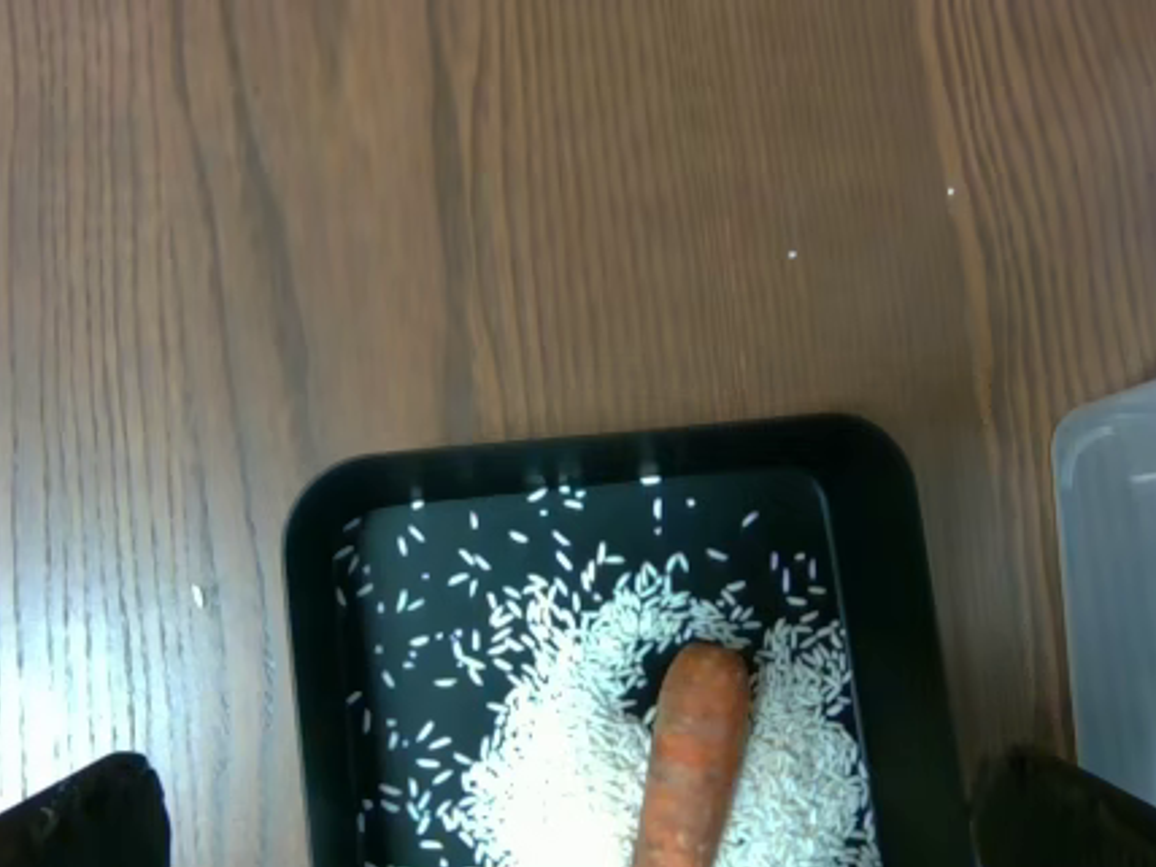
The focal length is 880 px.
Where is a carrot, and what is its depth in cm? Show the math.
Position in the image: (706, 687)
Edges: (644, 804), (723, 817)
Size in pixels = √((723 − 644)² + (817 − 804)²) = 80 px
True size ≈ 2.5 cm
Depth = focal length × true size ÷ size in pixels = 880 × 2.5 ÷ 80 = 27.5 cm
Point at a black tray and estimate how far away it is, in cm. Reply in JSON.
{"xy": [825, 463], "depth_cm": 29.6}
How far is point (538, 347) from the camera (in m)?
0.297
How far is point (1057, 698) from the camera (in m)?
0.314
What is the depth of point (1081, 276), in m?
0.339
